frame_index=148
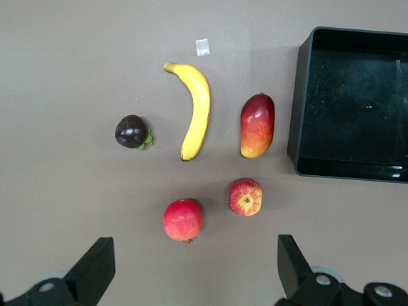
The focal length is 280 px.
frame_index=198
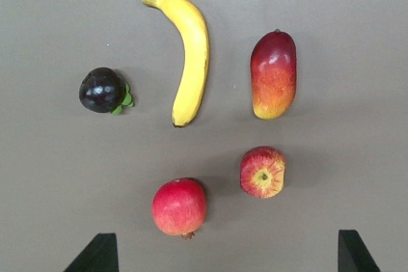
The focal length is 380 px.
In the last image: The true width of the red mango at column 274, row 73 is 60 mm.
